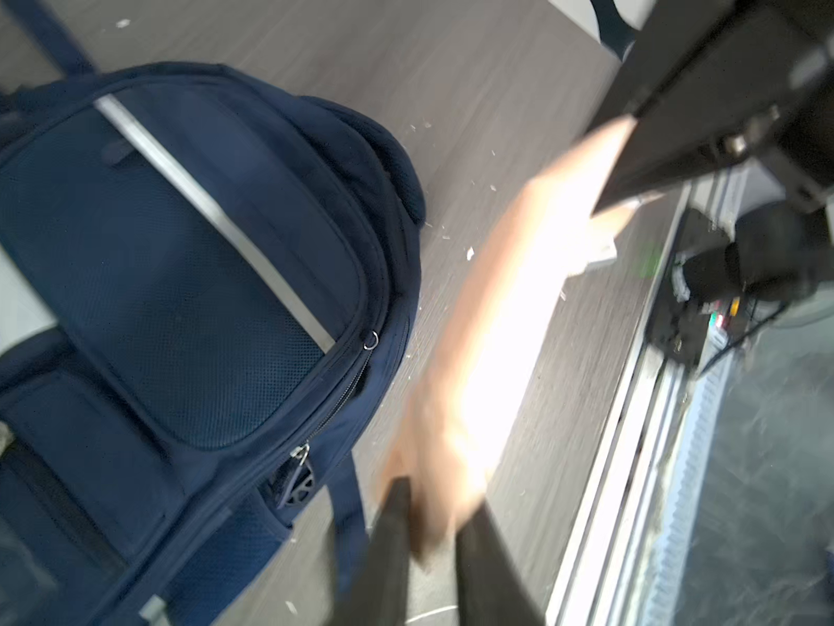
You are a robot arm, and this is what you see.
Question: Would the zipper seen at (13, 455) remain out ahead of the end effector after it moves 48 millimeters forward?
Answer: yes

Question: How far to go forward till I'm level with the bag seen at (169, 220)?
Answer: 15.5 centimeters

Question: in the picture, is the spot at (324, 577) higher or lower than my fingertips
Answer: lower

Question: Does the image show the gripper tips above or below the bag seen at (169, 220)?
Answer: below

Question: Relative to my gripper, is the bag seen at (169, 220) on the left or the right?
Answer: left

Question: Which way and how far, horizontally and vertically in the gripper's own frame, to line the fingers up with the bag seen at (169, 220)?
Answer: left: 15.8 centimeters and up: 3.2 centimeters

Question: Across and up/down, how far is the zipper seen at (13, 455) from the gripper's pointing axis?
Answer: left: 22.1 centimeters and down: 6.5 centimeters

